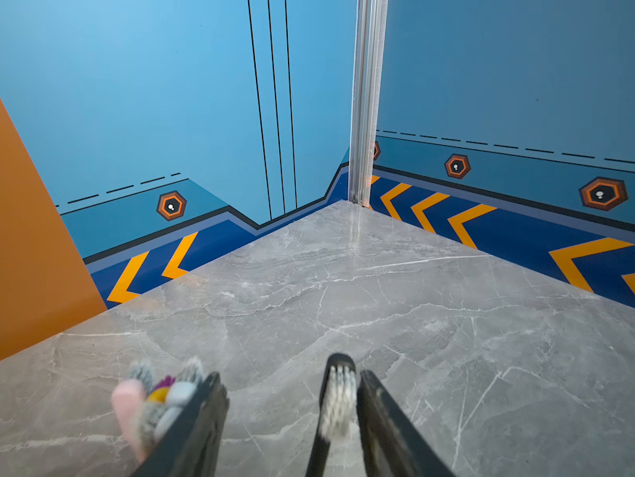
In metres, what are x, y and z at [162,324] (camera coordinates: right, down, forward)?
(-0.216, 0.111, 0.352)

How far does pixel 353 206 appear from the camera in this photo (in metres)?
0.661

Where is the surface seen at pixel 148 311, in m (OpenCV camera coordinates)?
(-0.249, 0.099, 0.370)

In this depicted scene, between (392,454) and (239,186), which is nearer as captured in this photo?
(392,454)

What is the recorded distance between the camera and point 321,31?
50.1cm

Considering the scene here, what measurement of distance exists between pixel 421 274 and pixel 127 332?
43.8 centimetres

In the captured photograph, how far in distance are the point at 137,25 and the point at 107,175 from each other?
180 millimetres

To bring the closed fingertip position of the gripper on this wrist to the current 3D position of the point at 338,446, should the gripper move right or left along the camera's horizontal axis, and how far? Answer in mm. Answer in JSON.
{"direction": "right", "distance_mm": 27}

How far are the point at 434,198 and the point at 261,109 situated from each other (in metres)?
0.403

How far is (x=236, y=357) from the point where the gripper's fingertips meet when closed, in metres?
0.250

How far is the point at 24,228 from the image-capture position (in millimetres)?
290

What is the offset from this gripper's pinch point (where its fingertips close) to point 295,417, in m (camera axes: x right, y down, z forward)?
(-0.014, 0.115, 0.167)

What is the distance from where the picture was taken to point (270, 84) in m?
0.462

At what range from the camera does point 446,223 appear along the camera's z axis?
1.999 ft

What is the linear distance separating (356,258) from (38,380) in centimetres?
45.5

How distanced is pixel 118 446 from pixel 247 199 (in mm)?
377

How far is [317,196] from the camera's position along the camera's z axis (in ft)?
2.129

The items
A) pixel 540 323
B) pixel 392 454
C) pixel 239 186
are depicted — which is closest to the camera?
pixel 392 454

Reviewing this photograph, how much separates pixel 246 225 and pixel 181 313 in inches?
8.29

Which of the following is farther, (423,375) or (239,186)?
(239,186)

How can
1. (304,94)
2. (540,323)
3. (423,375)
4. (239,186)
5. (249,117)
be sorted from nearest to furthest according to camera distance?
(423,375) → (540,323) → (249,117) → (239,186) → (304,94)

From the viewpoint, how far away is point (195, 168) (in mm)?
418

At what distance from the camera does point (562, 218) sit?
46.9 cm

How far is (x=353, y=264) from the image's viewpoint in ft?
1.523

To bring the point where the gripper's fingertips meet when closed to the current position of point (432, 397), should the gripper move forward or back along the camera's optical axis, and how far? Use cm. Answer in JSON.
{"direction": "forward", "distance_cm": 18.9}

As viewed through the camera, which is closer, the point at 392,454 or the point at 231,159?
the point at 392,454

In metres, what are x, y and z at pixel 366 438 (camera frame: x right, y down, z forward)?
(0.015, 0.060, 0.089)
